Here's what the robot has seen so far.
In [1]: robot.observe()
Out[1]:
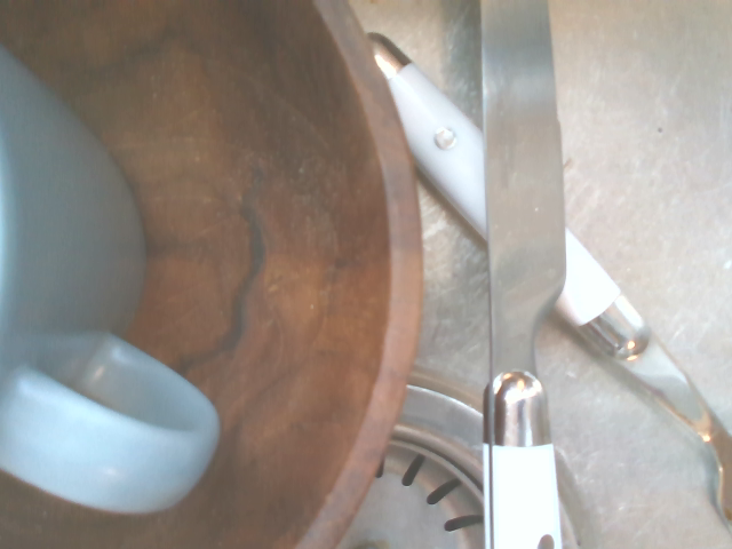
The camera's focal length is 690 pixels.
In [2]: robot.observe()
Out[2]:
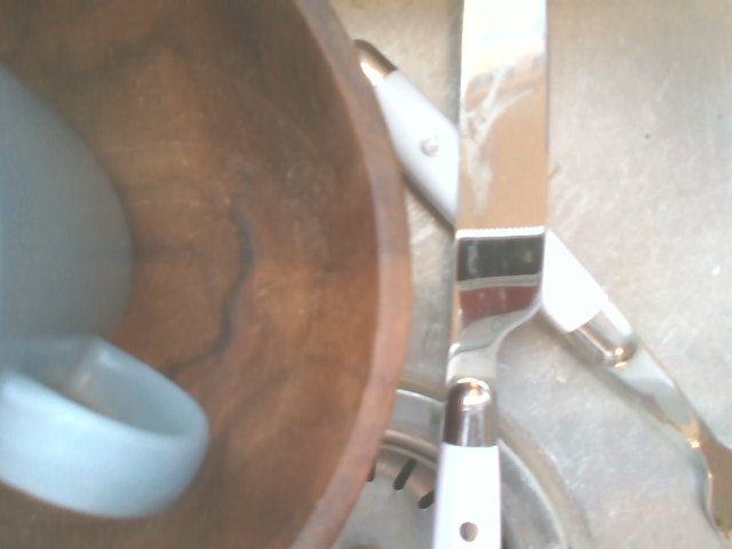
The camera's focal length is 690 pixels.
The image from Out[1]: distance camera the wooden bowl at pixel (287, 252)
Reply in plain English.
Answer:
The wooden bowl at pixel (287, 252) sits about 6.5 inches away.
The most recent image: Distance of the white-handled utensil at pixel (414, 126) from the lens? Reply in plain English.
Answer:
That's 6.6 inches.
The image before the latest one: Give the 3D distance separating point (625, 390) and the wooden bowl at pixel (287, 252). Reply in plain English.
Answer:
About 3.6 inches.
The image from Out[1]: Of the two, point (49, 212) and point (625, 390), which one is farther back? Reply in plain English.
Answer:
Point (625, 390), it's more distant.
